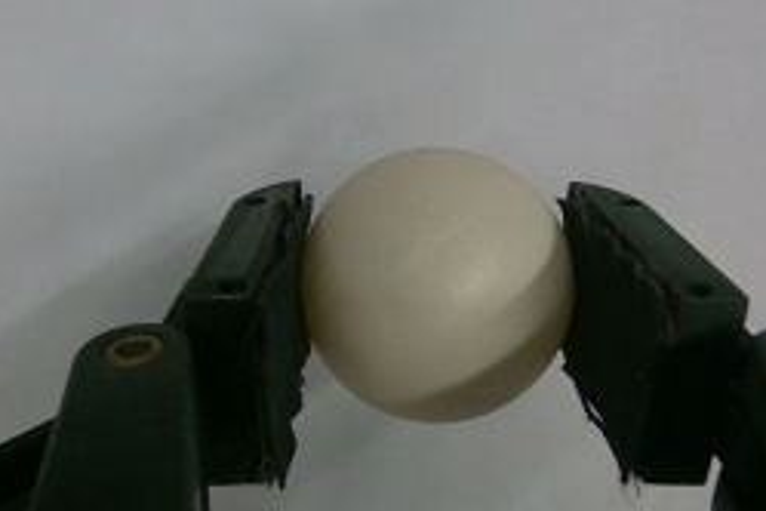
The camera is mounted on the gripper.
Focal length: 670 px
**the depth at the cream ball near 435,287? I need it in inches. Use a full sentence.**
The cream ball near 435,287 sits 3.0 in from the camera.

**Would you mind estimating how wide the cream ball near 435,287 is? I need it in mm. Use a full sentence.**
Width-wise, the cream ball near 435,287 comes in at 34 mm.

